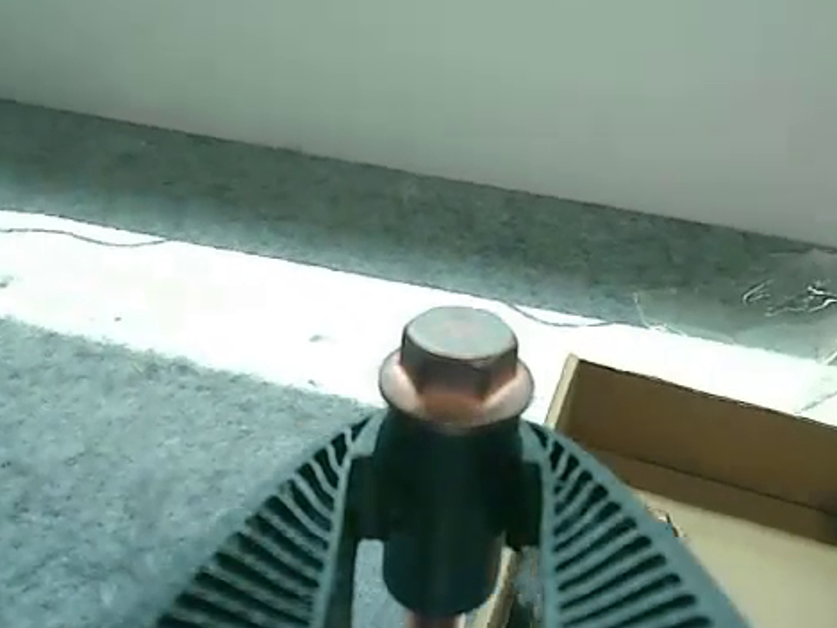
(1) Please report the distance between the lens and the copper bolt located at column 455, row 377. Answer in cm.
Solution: 9.9 centimeters.
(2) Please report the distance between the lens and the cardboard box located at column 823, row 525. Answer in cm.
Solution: 34.0 centimeters.
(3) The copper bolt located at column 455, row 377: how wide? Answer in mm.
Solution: 19 millimeters.
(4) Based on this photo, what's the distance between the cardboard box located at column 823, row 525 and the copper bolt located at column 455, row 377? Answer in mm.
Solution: 294 millimeters.
